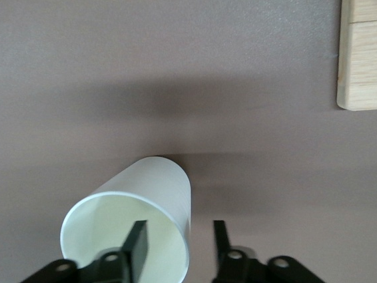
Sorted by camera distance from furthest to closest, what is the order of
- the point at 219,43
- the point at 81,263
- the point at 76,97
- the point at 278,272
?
the point at 76,97, the point at 219,43, the point at 81,263, the point at 278,272

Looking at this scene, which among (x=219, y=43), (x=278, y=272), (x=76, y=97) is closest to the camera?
(x=278, y=272)

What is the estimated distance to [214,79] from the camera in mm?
188

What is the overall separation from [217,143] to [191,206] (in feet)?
0.200

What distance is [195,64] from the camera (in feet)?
0.613

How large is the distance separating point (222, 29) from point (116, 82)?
8.8cm

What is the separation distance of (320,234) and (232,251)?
13.6cm

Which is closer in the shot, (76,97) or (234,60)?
(234,60)

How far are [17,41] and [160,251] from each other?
7.51 inches

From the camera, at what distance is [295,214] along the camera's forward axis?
0.211 m

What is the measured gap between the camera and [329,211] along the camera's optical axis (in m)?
0.206

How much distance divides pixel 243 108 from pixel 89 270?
0.140 meters

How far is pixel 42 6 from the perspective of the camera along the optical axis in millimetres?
189

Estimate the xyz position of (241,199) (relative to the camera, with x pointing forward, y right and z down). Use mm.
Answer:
(214, 45, 48)

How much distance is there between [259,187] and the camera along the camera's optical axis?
0.683 feet

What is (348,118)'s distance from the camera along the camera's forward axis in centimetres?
18.3

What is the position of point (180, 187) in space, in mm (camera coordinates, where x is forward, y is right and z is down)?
(178, -6, 32)

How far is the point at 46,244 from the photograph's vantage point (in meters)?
0.256

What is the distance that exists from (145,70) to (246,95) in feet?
0.256

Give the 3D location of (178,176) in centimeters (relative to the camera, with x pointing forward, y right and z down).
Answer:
(19.2, -0.7, 2.6)

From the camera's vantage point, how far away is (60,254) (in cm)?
25.8

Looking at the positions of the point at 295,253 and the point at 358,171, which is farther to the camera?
the point at 295,253

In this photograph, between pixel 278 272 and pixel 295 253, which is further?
pixel 295 253
